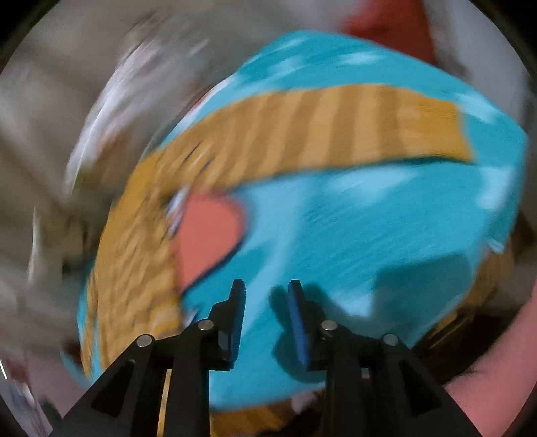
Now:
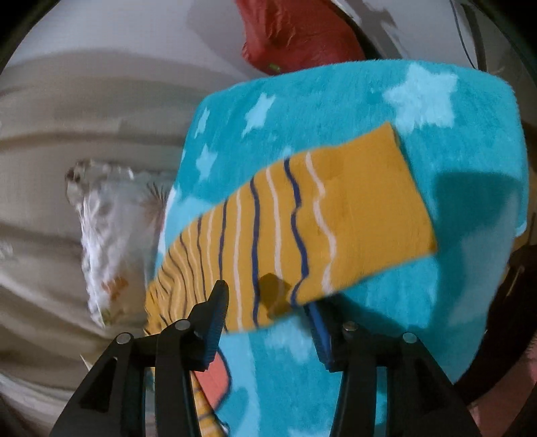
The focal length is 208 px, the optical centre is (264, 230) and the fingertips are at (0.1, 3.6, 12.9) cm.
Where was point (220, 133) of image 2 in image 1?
[311, 56]
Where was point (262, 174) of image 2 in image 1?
[355, 87]
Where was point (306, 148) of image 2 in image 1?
[396, 88]
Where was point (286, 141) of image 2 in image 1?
[380, 79]
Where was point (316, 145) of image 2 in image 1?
[407, 88]
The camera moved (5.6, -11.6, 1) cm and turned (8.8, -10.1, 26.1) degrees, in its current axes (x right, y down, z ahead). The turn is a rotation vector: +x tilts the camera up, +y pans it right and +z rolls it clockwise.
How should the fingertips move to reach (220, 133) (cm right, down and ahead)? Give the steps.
Same point in image 1: (311, 56)
Lens distortion: too large to triangulate
Depth by eye ≈ 25.4 cm
Right of the camera ≈ -5.9 cm
Down from the camera ≈ -13.0 cm
From the fingertips = (right, down, depth) − fingertips = (-5.9, -13.0, 25.4) − (0.1, 3.6, 12.9) = (-6.0, -16.6, 12.5) cm
Would the fingertips close on that exact spot? no
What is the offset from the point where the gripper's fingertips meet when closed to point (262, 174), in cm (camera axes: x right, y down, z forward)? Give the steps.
Same point in image 1: (355, 87)
Lens distortion: too large to triangulate
Depth by eye ≈ 16.2 cm
Right of the camera = (x − centre x) × depth / focal length = (262 − 264) × 16.2 / 208 = -0.2 cm
Down from the camera = (y − centre y) × depth / focal length = (174 − 230) × 16.2 / 208 = -4.4 cm
From the fingertips = (right, down, depth) − fingertips = (-0.2, -4.4, 16.2) − (0.1, 3.6, 12.9) = (-0.3, -8.0, 3.3) cm
Would the fingertips close on that exact spot? no
